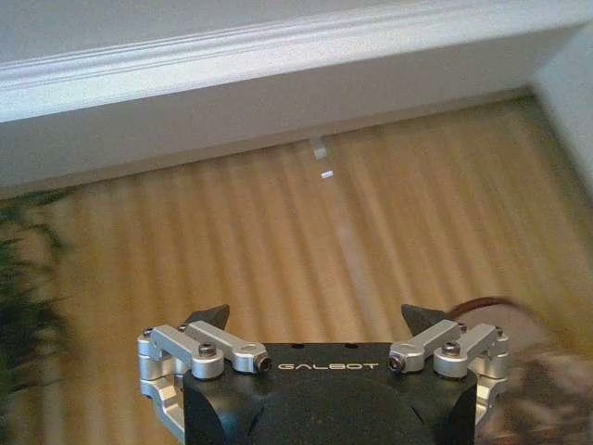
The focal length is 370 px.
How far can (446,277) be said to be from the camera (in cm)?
175.2

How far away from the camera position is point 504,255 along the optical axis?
182.1 cm

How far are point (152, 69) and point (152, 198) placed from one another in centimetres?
68.0

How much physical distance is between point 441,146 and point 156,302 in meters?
1.645

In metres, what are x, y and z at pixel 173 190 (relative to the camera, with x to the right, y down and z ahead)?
(-0.614, -0.181, 1.799)

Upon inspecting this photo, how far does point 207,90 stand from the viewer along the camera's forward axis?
1.298 metres

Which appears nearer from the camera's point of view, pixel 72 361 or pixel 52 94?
pixel 52 94

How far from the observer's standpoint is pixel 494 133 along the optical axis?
2012 mm

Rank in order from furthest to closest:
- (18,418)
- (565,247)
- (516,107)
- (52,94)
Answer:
(516,107), (565,247), (18,418), (52,94)

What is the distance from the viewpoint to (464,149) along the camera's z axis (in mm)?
1979

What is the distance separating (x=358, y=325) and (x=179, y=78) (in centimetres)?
124.0

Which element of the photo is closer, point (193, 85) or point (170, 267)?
point (193, 85)

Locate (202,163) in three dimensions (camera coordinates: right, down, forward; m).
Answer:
(-0.486, -0.324, 1.855)

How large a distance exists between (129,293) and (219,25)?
1.171 metres

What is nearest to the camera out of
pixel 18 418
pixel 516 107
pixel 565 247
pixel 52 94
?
pixel 52 94

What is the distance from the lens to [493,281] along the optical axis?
1.773 metres

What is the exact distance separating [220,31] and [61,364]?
4.887ft

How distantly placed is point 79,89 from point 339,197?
116.3 cm

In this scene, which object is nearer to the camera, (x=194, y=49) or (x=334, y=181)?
(x=194, y=49)

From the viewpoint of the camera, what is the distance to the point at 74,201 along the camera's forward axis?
1.742m

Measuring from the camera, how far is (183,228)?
1.735 metres

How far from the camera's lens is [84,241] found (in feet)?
5.547

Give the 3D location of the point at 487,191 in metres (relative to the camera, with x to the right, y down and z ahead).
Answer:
(1.001, -0.189, 1.916)
